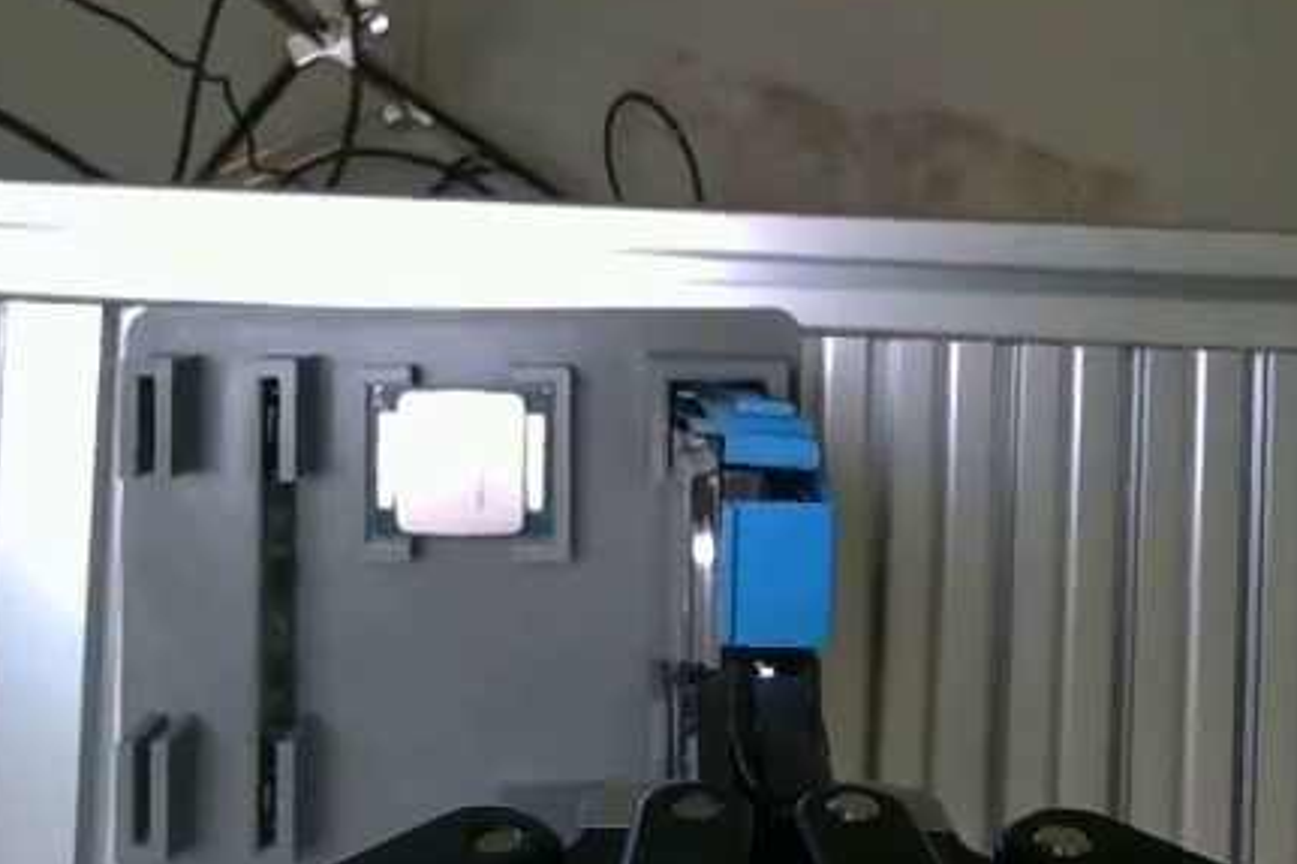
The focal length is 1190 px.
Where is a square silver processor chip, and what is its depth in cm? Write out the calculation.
Location: (461, 453)
Edges: (377, 462), (543, 462)
Span in the image = 543 - 377 = 166 px
Real span ≈ 4.8 cm
Depth = focal length × real span / span in the image = 1190 × 4.8 / 166 = 34.4 cm
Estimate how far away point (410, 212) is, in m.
0.370
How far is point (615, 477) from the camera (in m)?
0.360
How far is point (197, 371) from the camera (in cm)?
35.6
